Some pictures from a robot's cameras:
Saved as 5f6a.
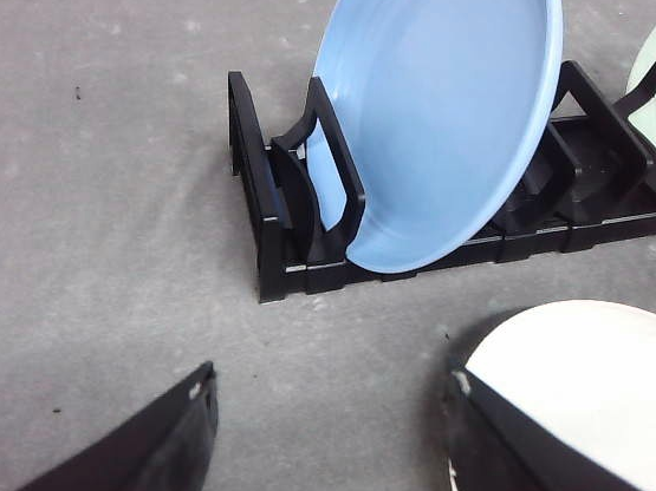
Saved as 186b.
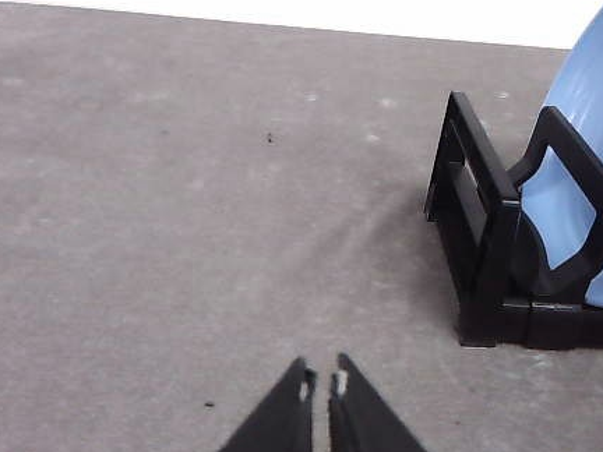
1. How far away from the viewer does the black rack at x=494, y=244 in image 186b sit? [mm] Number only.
268
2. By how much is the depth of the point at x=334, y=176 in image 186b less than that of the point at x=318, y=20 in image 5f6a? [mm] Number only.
95
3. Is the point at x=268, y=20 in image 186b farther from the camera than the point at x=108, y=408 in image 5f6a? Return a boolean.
true
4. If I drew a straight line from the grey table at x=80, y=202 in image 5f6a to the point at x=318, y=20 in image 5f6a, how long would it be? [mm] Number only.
294
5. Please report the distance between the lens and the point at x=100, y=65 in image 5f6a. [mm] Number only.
445
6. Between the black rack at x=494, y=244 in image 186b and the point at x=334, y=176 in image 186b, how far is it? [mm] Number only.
175
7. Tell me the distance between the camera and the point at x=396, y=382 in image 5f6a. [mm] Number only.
309
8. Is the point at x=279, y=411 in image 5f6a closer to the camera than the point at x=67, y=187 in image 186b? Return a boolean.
true
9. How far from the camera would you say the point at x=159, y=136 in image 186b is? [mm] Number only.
461
